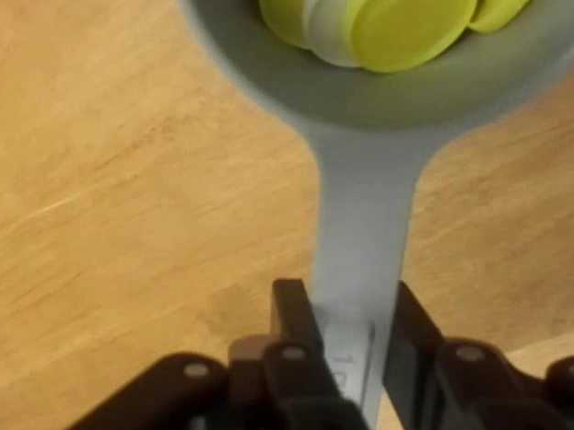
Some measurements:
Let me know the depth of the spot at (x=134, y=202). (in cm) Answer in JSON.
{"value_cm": 29.4}
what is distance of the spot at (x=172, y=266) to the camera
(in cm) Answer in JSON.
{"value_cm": 30.4}
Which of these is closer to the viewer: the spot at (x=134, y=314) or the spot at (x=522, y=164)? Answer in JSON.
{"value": "spot at (x=522, y=164)"}
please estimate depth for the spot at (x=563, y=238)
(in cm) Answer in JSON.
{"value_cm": 25.8}
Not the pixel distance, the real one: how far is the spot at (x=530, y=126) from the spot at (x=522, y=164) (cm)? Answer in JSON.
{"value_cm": 1.4}
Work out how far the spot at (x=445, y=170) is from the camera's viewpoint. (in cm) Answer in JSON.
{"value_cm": 25.7}
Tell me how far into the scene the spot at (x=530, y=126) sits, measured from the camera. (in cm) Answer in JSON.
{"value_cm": 24.4}
